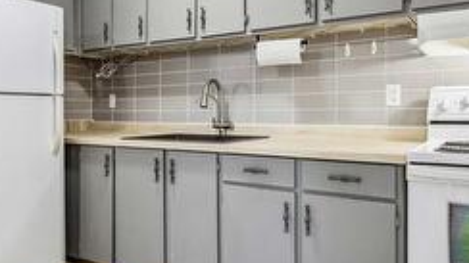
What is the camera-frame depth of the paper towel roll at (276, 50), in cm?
228.2
